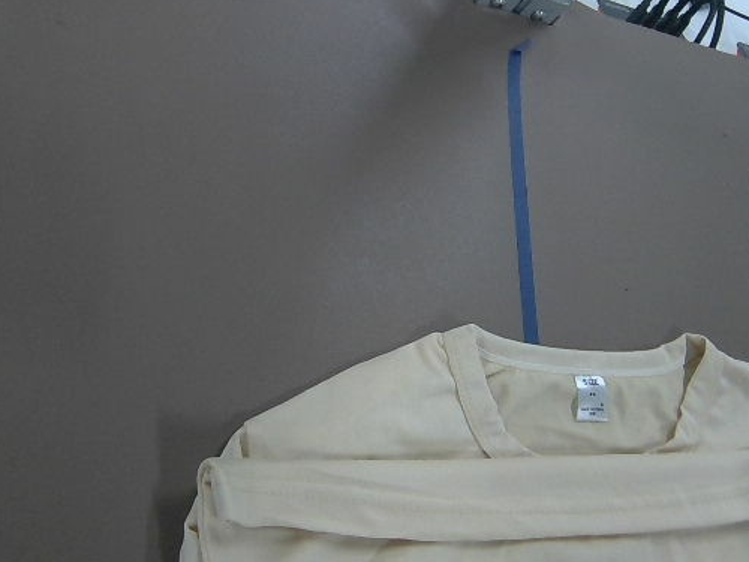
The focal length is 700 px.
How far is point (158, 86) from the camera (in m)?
0.372
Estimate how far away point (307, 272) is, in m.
0.366
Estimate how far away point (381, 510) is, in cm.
33.5
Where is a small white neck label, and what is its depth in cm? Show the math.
Pixel: (592, 388)
Opposite edges: (591, 376), (591, 421)
Apparent size = 421 − 376 = 45 px
Physical size ≈ 2.5 cm
Distance from the camera = focal length × physical size ÷ apparent size = 700 × 2.5 ÷ 45 = 38.9 cm
